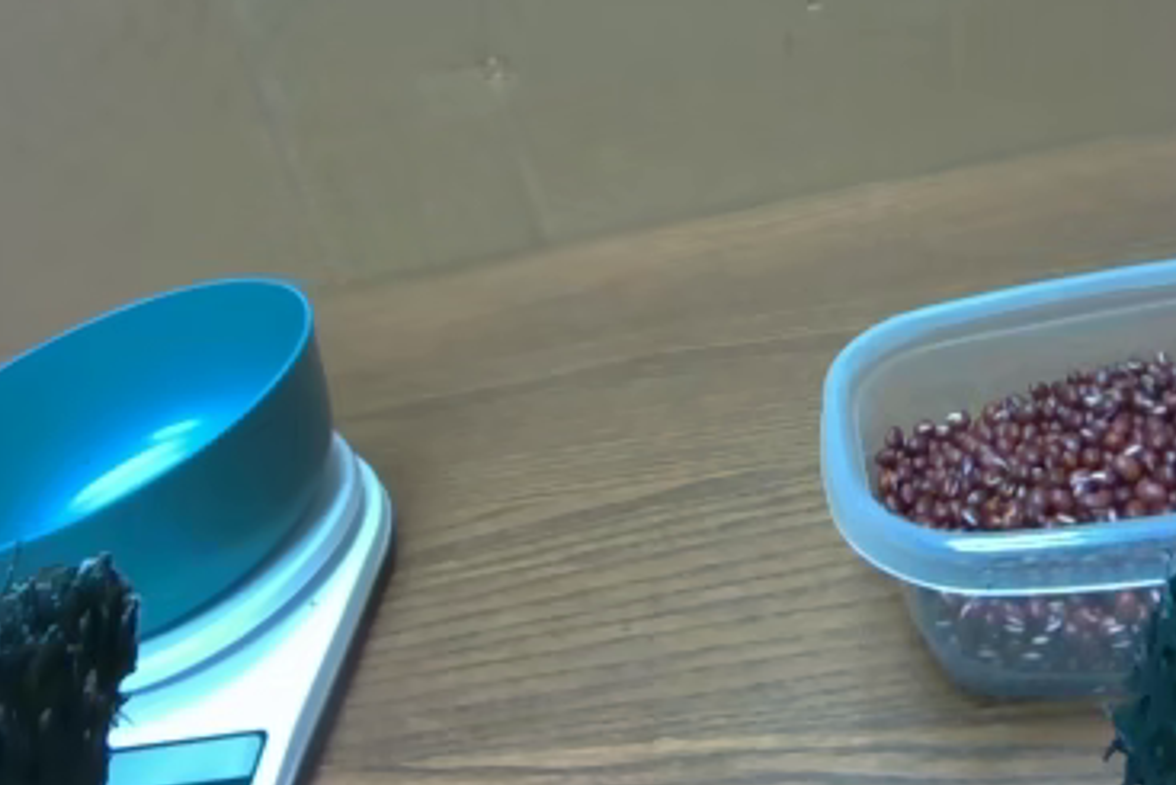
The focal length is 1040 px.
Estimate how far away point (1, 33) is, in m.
0.647
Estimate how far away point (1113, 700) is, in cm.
27.8
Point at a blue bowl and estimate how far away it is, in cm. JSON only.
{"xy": [129, 450], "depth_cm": 44.7}
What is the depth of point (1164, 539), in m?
0.234
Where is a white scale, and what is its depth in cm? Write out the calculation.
Position in the image: (238, 677)
Edge pixels: (189, 615), (341, 685)
Size in pixels = sqrt((341 - 189)^2 + (685 - 615)^2) = 167 px
Actual size: about 5.7 cm
Depth = focal length * actual size / size in pixels = 1040 * 5.7 / 167 = 35.5 cm
